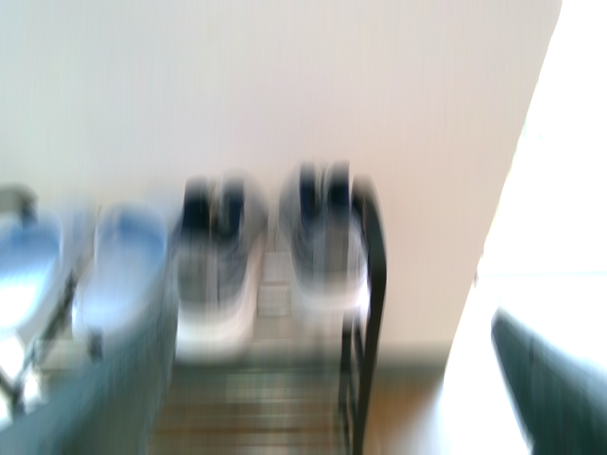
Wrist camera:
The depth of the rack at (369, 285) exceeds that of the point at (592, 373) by twenty-nine centimetres.
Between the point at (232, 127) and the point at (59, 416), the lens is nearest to the point at (59, 416).
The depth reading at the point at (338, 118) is fifty centimetres.
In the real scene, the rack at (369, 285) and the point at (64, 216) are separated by thirty-six centimetres, point to point.
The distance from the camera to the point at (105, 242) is forty-six centimetres.
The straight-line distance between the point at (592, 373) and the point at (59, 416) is ten centimetres.
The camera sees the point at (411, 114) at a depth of fifty centimetres.
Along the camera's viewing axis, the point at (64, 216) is forty-four centimetres out.
